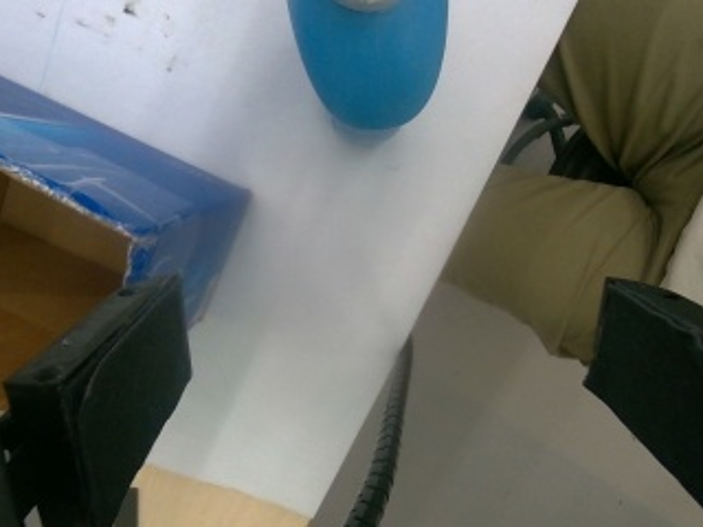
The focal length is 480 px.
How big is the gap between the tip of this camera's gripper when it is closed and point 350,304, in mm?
231

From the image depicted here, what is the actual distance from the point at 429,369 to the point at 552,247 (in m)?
0.64

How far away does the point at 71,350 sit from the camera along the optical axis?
68mm

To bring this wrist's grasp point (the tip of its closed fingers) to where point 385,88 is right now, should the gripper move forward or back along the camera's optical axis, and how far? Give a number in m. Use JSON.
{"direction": "forward", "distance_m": 0.046}

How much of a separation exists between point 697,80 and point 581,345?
0.873ft

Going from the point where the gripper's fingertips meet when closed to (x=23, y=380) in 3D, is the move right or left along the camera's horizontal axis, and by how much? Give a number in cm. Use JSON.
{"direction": "left", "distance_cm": 4.9}

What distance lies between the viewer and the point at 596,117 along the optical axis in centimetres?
49.3

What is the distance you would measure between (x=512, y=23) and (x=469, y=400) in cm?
90.9

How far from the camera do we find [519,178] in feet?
1.60

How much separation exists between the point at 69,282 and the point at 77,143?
0.355ft

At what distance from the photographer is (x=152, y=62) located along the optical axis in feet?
1.01

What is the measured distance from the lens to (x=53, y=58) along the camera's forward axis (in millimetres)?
307

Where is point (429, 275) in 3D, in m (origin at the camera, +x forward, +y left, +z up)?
(0.339, -0.055, -0.009)

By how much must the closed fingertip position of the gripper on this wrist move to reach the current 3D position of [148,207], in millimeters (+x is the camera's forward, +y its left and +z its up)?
(75, 88, 30)

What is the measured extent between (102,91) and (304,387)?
0.818ft

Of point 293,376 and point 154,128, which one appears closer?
point 154,128

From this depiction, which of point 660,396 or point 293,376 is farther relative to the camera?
point 293,376

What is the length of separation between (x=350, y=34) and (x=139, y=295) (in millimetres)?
102

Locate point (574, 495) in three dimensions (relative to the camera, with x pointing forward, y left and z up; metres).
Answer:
(1.132, -0.527, -0.549)

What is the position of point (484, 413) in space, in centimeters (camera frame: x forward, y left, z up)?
(107.9, -29.9, -33.9)

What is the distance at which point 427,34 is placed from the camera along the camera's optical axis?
150mm

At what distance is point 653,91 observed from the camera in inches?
17.46

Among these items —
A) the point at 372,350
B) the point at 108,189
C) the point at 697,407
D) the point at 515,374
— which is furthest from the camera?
the point at 515,374

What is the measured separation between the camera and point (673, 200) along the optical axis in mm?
456

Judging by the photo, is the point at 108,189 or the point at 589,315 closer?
the point at 108,189

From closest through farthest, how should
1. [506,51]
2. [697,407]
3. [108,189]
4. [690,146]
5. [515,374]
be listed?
1. [697,407]
2. [108,189]
3. [506,51]
4. [690,146]
5. [515,374]

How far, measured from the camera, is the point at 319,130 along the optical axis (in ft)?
1.04
